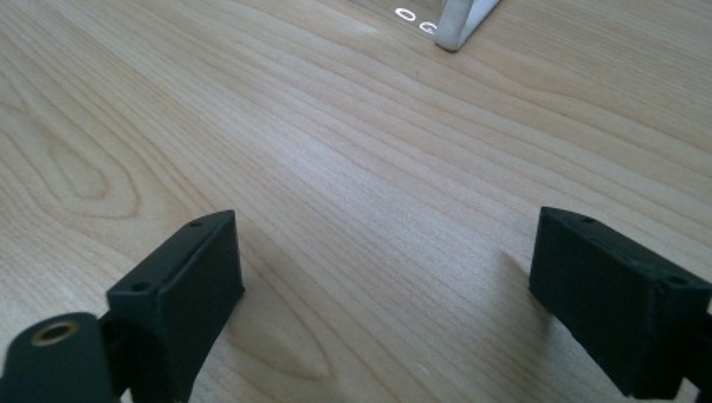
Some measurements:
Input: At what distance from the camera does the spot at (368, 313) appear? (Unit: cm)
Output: 9.9cm
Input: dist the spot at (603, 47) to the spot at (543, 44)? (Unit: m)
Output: 0.025m
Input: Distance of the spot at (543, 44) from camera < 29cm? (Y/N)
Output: Y
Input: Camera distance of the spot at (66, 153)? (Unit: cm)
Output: 12.4cm
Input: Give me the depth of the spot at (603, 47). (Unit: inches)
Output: 5.9in
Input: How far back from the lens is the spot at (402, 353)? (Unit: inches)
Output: 3.7in
